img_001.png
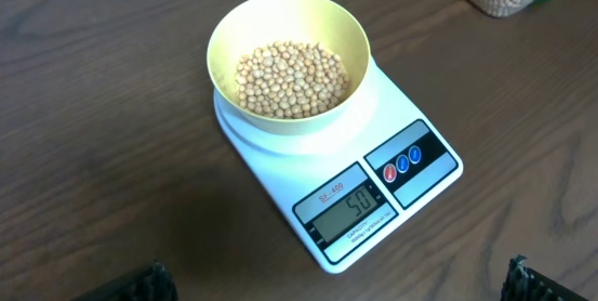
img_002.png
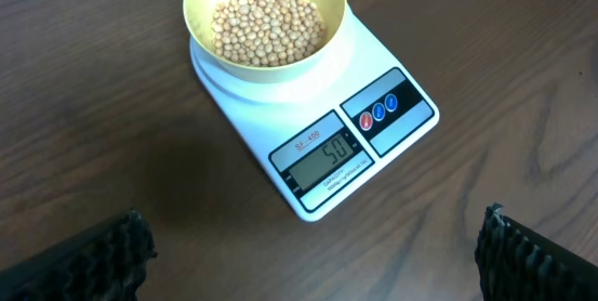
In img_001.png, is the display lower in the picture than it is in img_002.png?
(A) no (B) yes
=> (B)
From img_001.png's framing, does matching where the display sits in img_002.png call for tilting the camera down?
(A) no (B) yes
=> (B)
